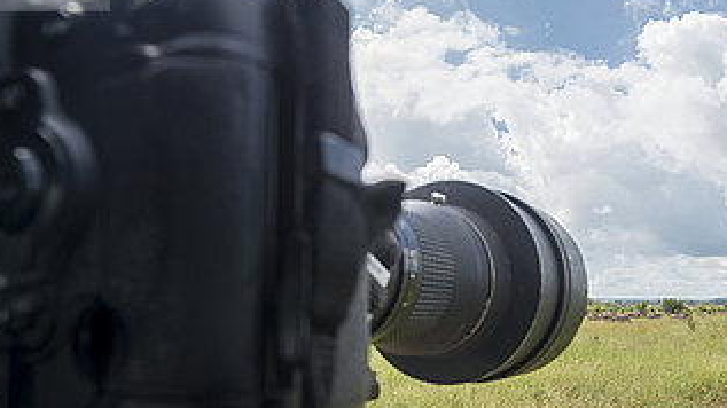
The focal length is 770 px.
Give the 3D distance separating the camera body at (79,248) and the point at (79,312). 1.6 centimetres
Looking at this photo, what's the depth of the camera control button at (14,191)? 18.4 centimetres
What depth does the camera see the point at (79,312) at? 19.0 centimetres
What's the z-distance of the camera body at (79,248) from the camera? 19.0 centimetres
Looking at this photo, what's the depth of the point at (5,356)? 19.4 centimetres
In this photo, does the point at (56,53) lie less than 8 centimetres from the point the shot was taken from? nope
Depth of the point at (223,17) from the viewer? 18.8 centimetres
